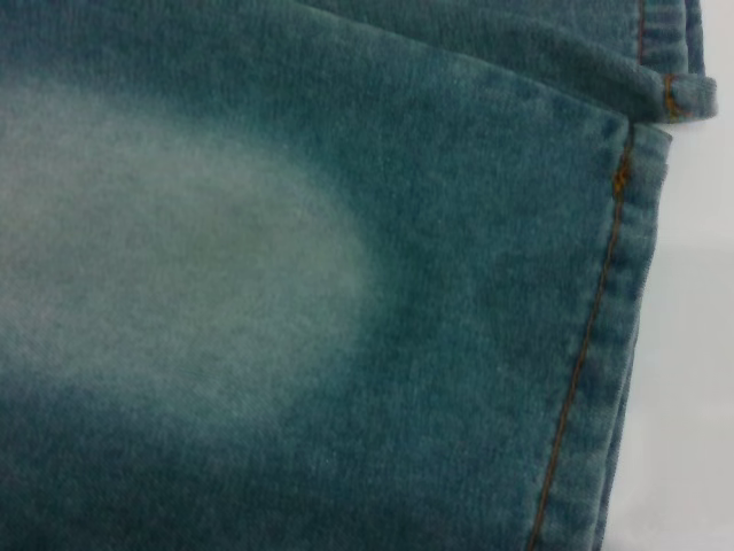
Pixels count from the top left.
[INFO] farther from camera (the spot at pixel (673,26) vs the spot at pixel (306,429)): The spot at pixel (673,26)
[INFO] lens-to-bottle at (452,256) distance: Not in frame
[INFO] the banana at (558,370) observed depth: Banana not found
